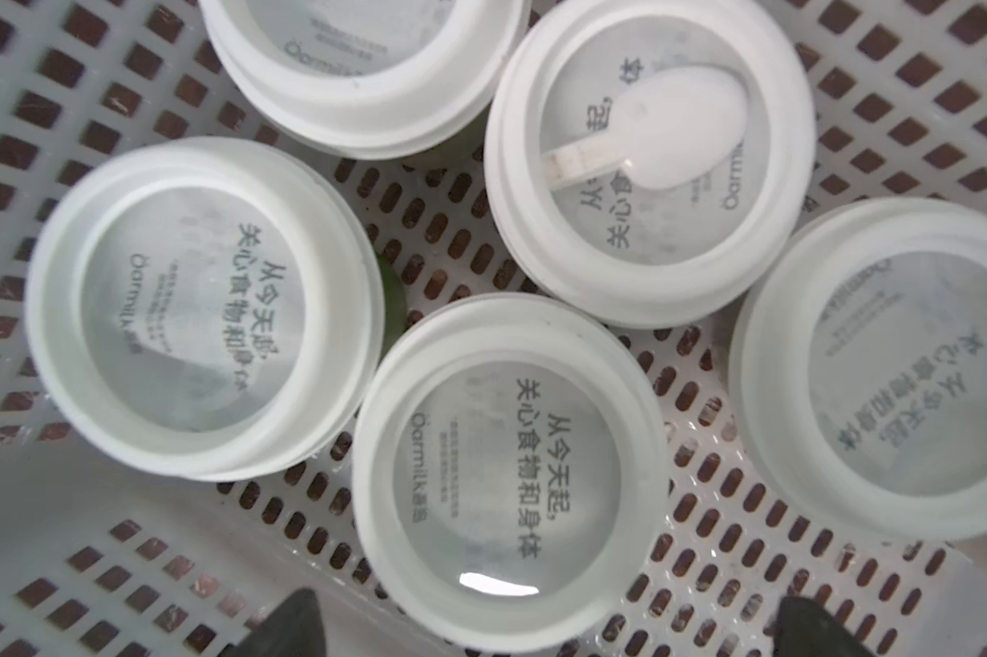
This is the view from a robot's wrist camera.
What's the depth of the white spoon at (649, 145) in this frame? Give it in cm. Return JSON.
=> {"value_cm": 11.6}
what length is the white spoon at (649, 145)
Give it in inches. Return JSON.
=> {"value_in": 1.8}
